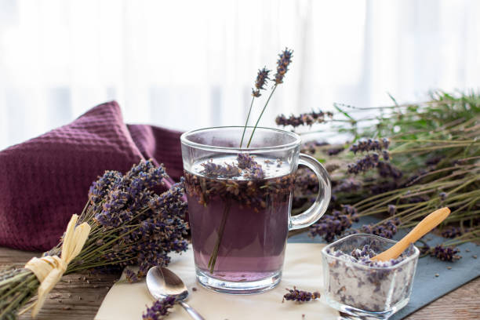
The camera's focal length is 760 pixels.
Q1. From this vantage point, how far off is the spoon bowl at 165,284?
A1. 20.3 inches.

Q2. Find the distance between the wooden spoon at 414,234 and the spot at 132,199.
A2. 7.7 inches.

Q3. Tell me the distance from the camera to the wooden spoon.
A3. 19.8 inches.

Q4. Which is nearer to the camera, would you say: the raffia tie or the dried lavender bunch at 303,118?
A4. The raffia tie.

